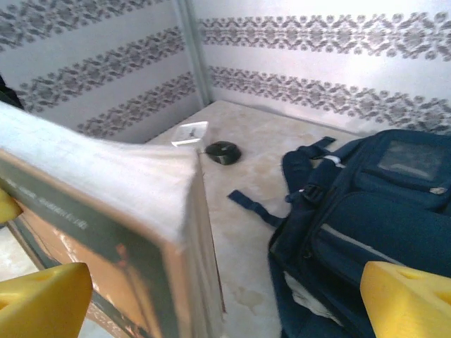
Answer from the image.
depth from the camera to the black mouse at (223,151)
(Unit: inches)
24.1 in

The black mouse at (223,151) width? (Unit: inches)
3.3 in

